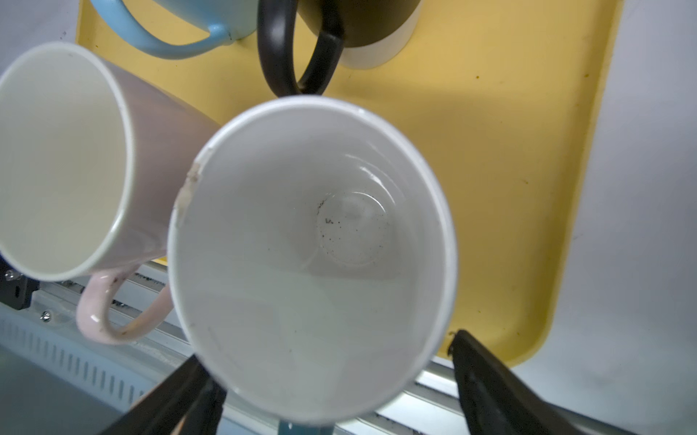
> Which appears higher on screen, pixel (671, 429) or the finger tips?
the finger tips
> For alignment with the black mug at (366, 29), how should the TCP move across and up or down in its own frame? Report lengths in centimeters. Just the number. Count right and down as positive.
[1.5, -10.6]
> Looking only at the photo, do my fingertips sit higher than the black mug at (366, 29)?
no
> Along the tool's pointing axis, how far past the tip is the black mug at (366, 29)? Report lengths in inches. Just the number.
3.1
